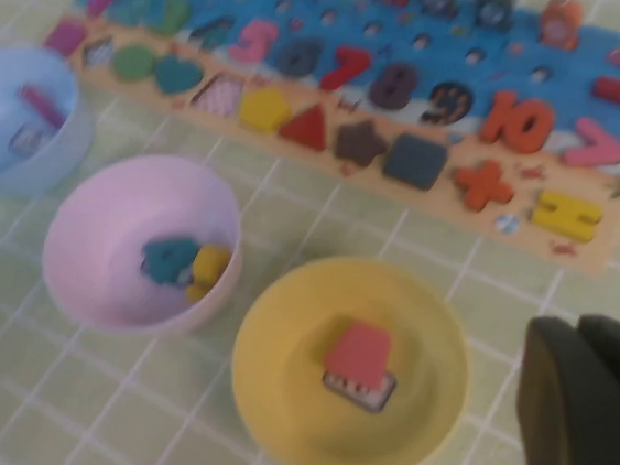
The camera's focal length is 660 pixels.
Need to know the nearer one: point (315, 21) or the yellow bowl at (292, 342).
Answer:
The yellow bowl at (292, 342)
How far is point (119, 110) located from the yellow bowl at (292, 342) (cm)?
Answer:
24.0 cm
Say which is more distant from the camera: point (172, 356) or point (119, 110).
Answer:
Point (119, 110)
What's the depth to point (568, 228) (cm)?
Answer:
38.0 cm
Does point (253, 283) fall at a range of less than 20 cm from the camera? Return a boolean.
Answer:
False
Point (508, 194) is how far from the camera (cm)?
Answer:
39.9 cm
